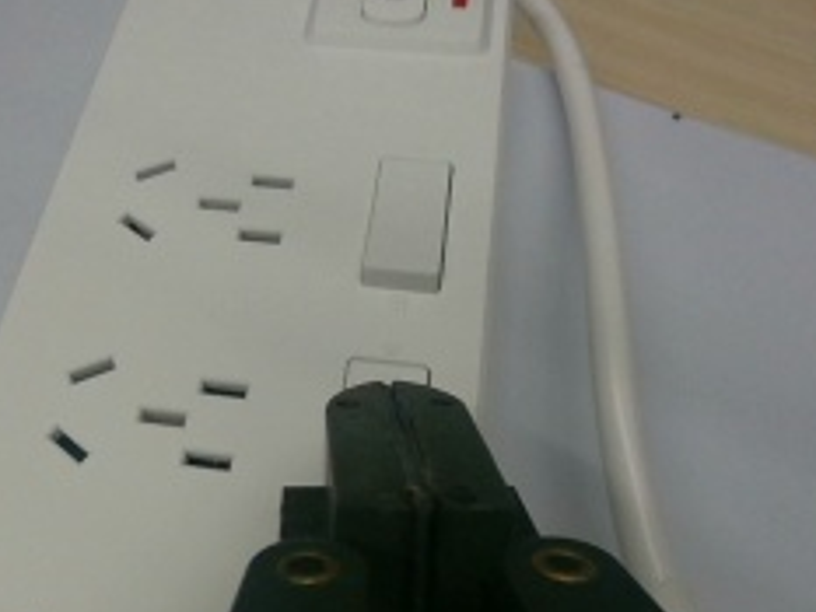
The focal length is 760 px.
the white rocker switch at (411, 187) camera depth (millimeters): 140
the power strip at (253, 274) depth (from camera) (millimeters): 134
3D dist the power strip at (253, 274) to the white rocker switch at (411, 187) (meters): 0.03
